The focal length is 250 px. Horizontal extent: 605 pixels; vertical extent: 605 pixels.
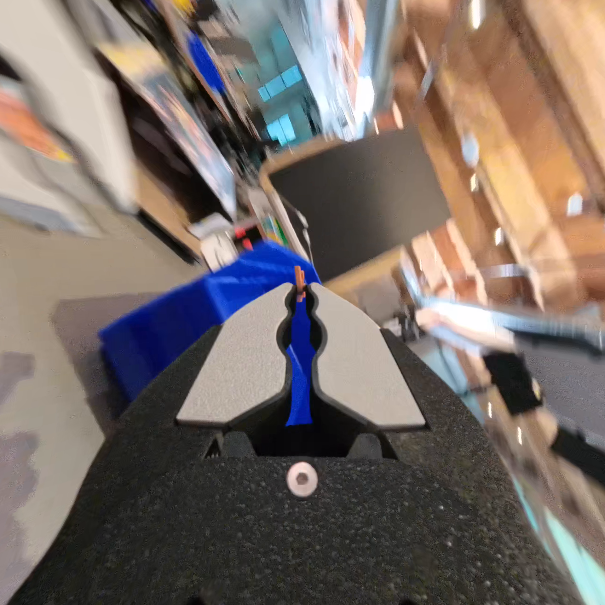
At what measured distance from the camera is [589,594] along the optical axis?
425.8 centimetres

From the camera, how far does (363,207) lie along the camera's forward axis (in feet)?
1.941

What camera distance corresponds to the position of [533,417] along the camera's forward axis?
4.752 meters

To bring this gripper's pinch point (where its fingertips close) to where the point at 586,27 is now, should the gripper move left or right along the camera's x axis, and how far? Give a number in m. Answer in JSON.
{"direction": "right", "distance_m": 1.903}

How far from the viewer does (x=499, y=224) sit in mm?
3656

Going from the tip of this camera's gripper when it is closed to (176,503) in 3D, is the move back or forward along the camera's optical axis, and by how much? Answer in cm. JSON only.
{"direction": "back", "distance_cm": 9.8}

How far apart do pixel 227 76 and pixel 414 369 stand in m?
5.392

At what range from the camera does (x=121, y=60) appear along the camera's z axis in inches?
12.85

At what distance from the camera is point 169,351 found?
19.1 cm

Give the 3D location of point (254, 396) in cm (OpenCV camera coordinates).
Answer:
(-1.3, 2.6, 7.0)

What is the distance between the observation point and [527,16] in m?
2.222

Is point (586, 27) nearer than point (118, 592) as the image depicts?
No

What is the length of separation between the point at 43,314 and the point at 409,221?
2.173 ft

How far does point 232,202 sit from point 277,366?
20.61 inches

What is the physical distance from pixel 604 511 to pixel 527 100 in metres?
6.048

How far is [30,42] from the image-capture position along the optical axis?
8.5 centimetres

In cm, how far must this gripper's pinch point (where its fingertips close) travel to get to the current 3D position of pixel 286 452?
19.1

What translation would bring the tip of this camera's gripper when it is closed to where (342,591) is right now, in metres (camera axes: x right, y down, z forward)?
(0.006, 0.051, -0.107)

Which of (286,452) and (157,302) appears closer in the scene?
(157,302)

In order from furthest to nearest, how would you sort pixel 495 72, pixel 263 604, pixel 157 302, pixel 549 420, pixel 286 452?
pixel 549 420 → pixel 495 72 → pixel 286 452 → pixel 157 302 → pixel 263 604

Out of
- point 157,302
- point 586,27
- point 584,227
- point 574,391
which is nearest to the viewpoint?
point 157,302

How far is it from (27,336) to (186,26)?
3126mm

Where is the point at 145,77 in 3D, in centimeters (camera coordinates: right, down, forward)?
(-23.2, -33.2, 37.4)

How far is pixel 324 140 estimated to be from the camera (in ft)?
1.879

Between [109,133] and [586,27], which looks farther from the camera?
[586,27]

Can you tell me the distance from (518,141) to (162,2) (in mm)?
3568

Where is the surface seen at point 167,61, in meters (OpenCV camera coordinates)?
(-1.793, -3.203, 3.370)
